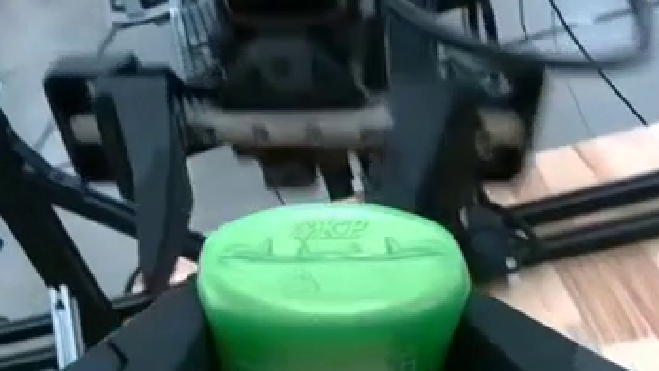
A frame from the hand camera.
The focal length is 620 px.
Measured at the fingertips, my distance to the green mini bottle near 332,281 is 2.7 centimeters.
